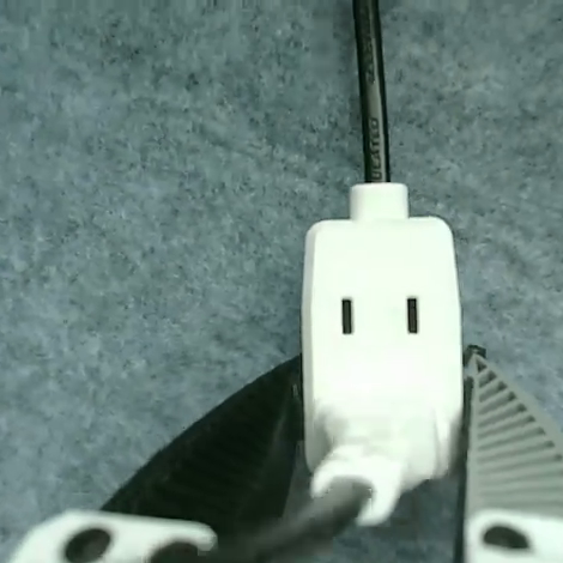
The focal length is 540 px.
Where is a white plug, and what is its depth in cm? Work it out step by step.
Location: (382, 298)
Edge pixels: (303, 353), (461, 353)
Size in pixels = 461 − 303 = 158 px
Actual size ≈ 2.9 cm
Depth = focal length × actual size / size in pixels = 540 × 2.9 / 158 = 9.9 cm
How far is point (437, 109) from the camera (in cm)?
11.7
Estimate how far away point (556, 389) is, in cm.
11.5
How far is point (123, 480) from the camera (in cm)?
14.4
